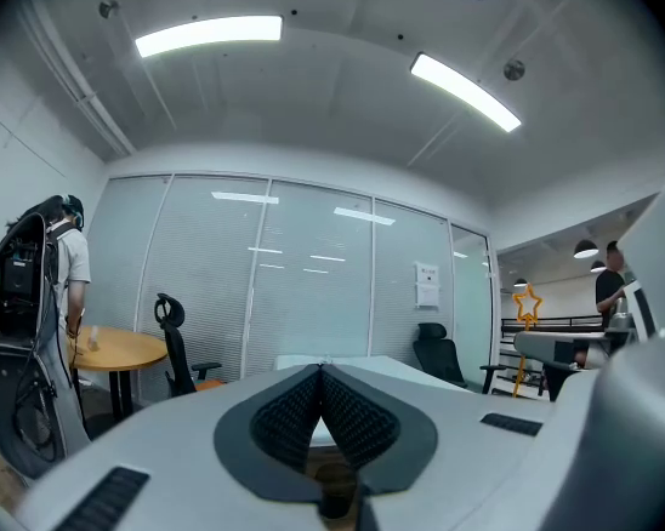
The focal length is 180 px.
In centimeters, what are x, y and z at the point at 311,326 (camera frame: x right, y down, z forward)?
(-18.7, 54.5, 156.2)

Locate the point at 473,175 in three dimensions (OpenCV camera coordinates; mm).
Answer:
(2531, -1637, 2661)

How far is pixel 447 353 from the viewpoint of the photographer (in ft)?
5.187

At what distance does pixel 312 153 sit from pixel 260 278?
1539 millimetres

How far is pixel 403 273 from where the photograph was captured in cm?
189.7

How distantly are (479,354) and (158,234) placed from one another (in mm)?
4162

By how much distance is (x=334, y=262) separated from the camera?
173.7 centimetres

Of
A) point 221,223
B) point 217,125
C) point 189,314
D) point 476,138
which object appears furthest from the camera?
point 476,138

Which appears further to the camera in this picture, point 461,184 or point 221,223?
point 461,184

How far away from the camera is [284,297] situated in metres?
1.565

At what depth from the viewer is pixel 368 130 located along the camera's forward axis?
223.7 centimetres

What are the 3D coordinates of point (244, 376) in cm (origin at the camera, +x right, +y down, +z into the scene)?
(-76.1, 96.5, 133.5)

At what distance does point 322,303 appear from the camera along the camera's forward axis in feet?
5.340

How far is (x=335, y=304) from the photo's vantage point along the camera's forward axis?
1.655 meters

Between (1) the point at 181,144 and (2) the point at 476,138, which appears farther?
(2) the point at 476,138

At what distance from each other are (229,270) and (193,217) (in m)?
0.690

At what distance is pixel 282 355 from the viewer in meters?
1.434

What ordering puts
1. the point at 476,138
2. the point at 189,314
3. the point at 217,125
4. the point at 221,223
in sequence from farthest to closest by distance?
the point at 476,138 → the point at 217,125 → the point at 221,223 → the point at 189,314

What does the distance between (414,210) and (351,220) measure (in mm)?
873

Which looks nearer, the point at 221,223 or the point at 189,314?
the point at 189,314

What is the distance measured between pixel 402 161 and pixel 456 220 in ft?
3.636

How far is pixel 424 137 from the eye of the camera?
2366mm

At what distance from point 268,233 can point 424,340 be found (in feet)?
6.044
